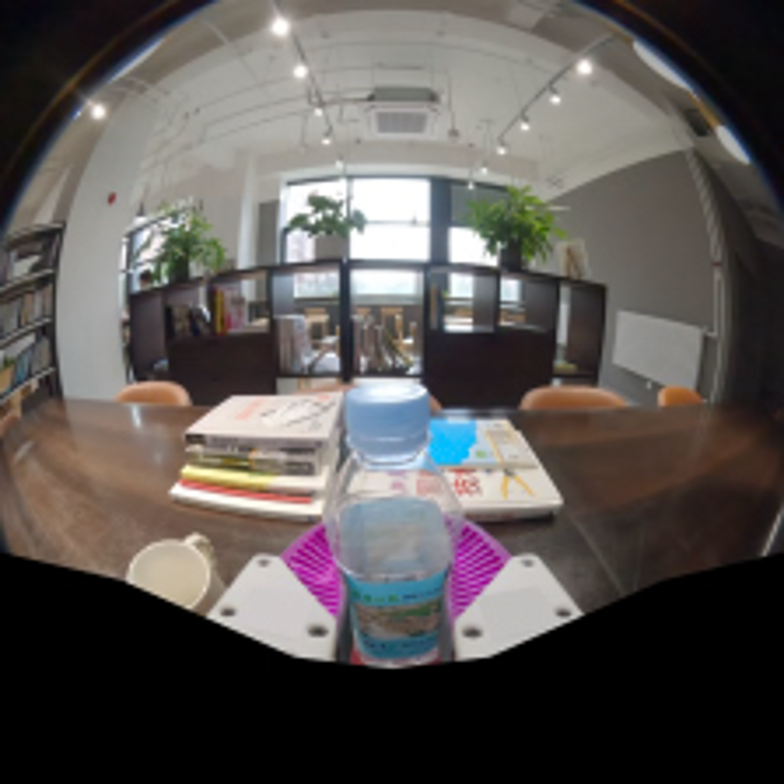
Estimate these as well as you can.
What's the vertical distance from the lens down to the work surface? The camera is at 26.4 centimeters.
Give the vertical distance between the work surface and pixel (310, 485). It's 3.4 centimeters up.
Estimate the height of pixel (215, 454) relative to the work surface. It's 5.5 centimeters up.
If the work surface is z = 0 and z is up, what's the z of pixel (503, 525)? Its height is 0.0 centimeters.
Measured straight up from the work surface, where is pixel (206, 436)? It's 7.5 centimeters up.
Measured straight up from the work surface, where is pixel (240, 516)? It's 0.0 centimeters up.
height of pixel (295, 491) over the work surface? Its height is 2.8 centimeters.
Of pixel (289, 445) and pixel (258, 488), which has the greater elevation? Pixel (289, 445) is higher.
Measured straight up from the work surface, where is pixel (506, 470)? Its height is 3.0 centimeters.
